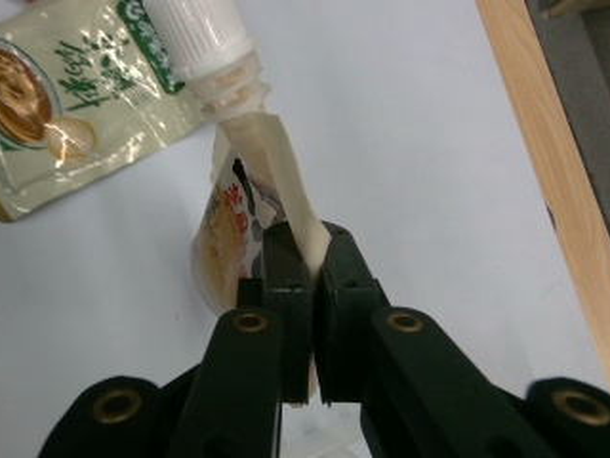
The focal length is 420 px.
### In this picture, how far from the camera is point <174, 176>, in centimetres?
about 27.2 centimetres

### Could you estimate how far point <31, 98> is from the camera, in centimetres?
about 23.0 centimetres

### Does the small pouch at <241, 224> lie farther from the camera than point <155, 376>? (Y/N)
N

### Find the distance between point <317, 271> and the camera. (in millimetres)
about 88 millimetres

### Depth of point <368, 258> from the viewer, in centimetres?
about 31.5 centimetres

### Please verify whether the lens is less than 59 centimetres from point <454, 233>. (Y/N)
Y

